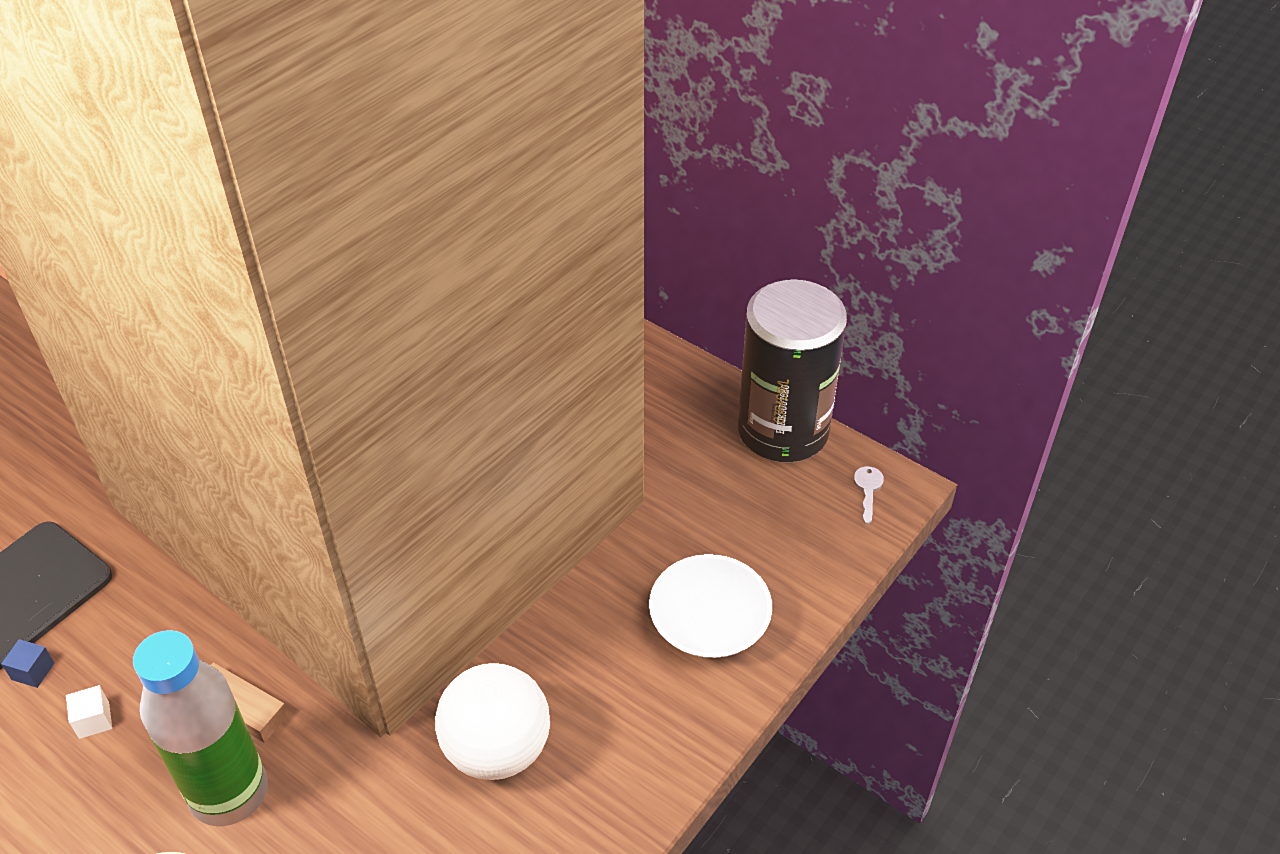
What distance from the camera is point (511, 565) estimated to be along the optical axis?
2.808ft

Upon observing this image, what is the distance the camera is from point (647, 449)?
99.5 cm

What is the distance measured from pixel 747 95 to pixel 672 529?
1.236 ft

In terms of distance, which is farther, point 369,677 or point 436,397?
point 369,677

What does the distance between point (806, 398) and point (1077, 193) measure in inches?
9.63

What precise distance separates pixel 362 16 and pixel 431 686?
1.480ft

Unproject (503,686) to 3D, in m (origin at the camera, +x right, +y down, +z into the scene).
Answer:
(-0.078, 0.148, 0.792)

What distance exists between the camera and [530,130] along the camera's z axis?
652 millimetres

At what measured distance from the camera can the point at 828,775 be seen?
67.10 inches

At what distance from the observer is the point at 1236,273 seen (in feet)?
7.56

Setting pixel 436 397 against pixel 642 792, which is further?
pixel 642 792

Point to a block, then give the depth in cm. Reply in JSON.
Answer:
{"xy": [28, 663], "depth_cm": 85.6}

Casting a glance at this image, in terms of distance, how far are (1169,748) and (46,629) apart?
1.36m

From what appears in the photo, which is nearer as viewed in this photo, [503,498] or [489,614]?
[503,498]

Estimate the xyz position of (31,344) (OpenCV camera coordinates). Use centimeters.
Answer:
(-46.7, -6.3, 106.6)

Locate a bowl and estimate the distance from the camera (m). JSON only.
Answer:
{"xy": [710, 605], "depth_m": 0.902}

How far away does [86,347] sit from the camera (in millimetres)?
775

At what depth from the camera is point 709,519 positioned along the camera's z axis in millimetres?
953

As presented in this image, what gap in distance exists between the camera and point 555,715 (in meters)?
0.85
